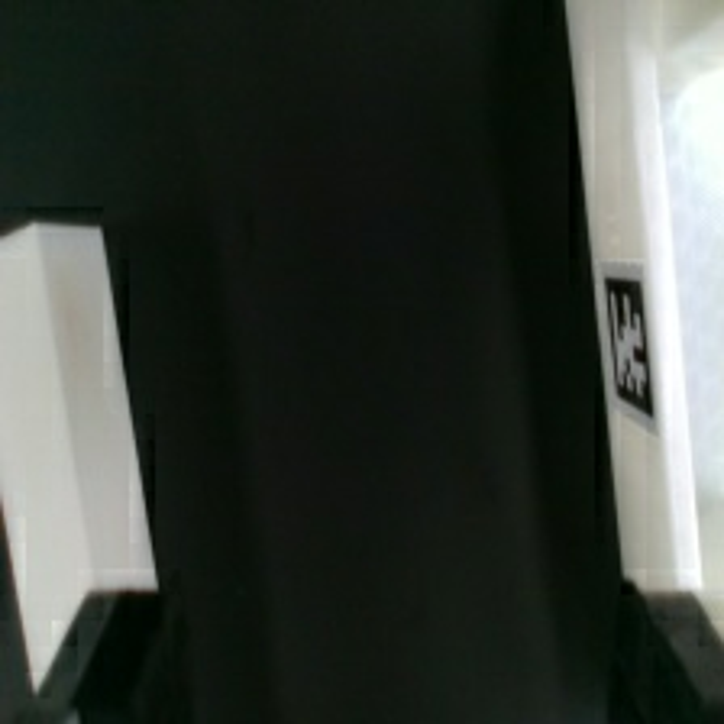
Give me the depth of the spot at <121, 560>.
The spot at <121, 560> sits 14.1 cm from the camera.
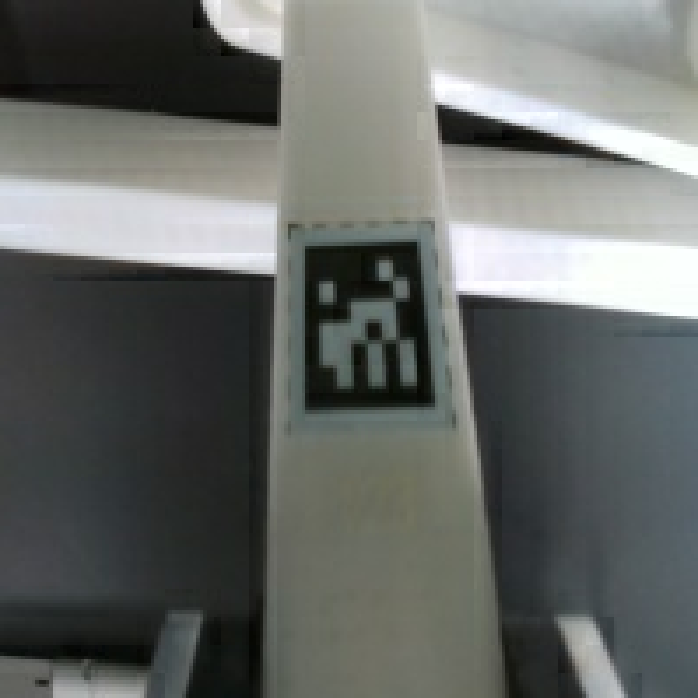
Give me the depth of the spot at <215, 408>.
The spot at <215, 408> sits 30.6 cm from the camera.
